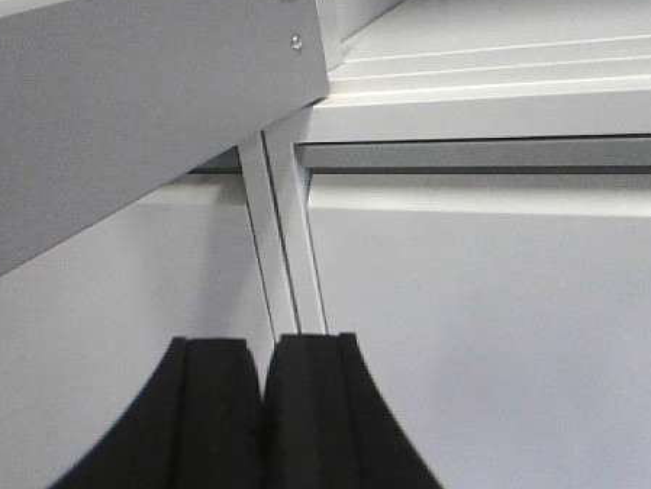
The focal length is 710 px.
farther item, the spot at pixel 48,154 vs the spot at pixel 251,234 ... spot at pixel 251,234
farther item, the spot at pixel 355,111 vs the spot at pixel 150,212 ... spot at pixel 150,212
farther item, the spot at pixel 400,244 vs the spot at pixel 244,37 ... spot at pixel 400,244
